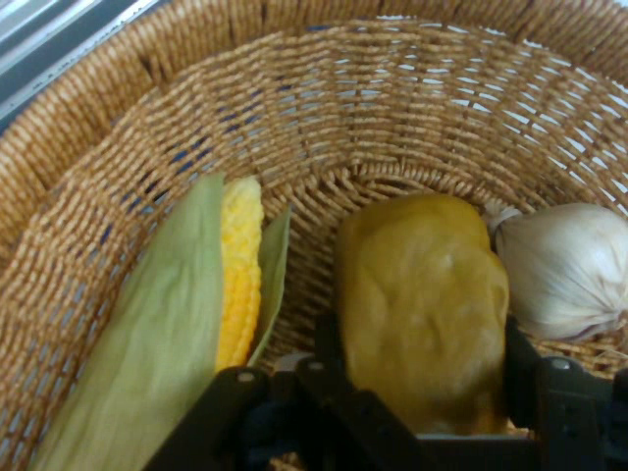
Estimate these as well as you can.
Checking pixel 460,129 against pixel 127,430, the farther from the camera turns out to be pixel 460,129.
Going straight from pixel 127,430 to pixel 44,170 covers 8 centimeters.
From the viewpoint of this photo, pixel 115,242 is 21 centimeters away.
